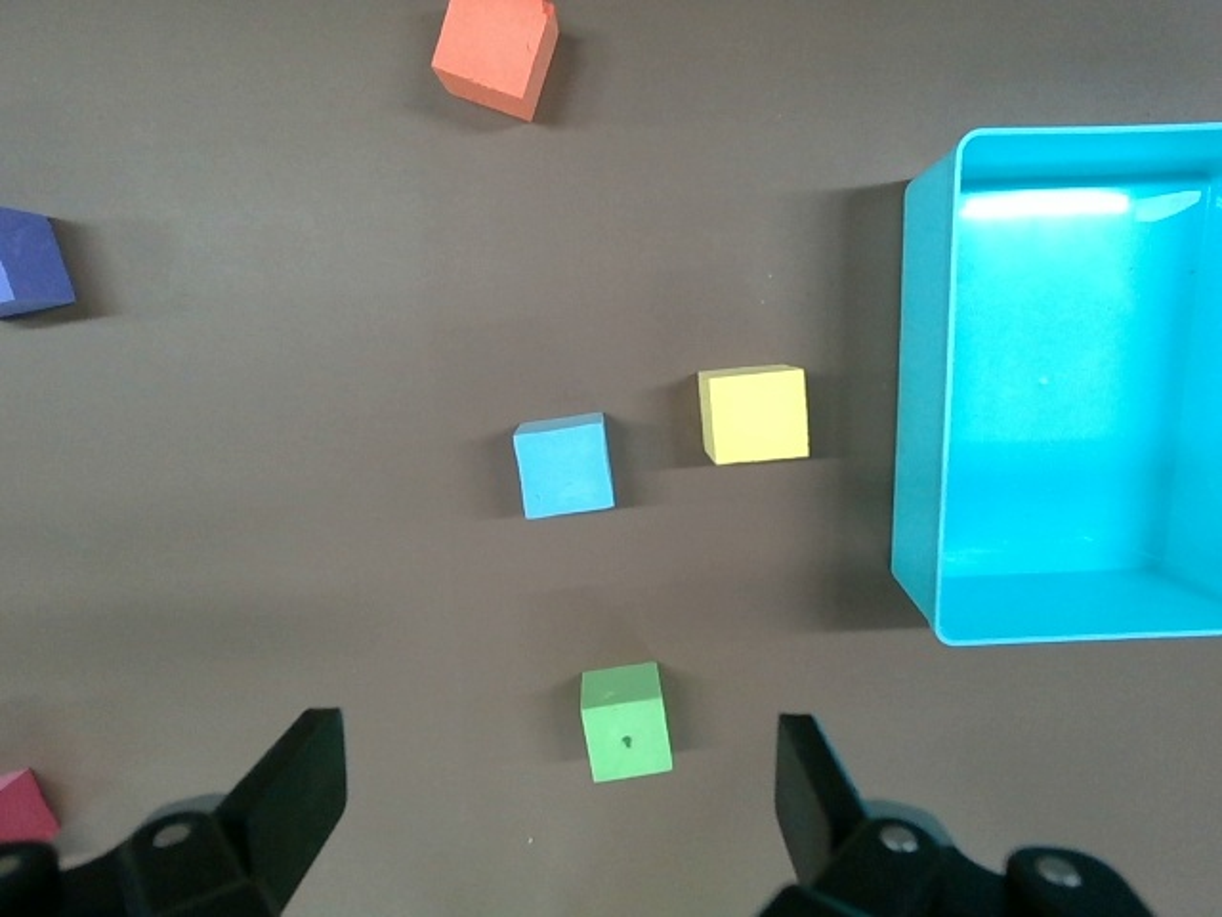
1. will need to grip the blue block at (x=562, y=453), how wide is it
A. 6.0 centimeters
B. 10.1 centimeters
A
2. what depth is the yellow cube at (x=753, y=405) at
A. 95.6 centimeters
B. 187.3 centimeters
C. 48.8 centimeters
C
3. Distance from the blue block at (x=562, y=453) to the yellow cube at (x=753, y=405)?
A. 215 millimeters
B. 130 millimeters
B
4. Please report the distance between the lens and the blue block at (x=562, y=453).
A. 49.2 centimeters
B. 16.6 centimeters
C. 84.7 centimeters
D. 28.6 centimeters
A
